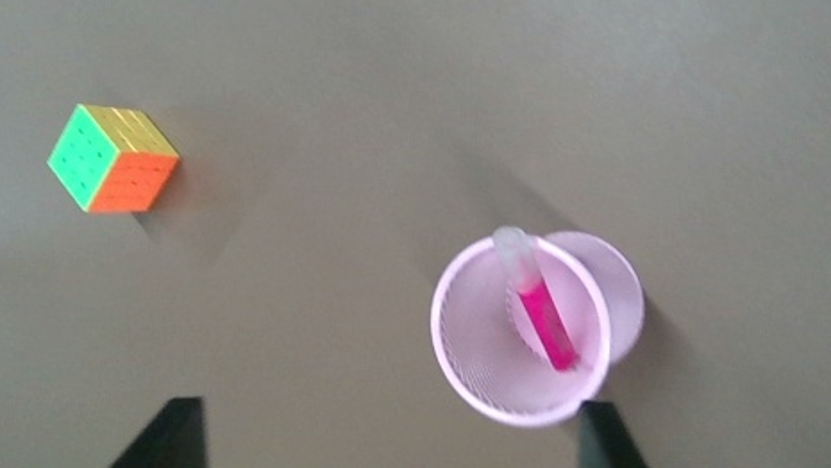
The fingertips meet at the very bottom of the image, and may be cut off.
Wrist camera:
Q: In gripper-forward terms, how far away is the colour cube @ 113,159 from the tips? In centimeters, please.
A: 34.6 cm
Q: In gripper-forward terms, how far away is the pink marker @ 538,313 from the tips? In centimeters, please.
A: 18.8 cm
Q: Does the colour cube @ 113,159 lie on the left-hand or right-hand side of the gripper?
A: left
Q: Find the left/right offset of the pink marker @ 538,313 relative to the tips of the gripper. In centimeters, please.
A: 6.3 cm to the right
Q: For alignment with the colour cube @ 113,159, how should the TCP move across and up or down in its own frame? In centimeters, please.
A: 22.6 cm to the left and 5.1 cm up
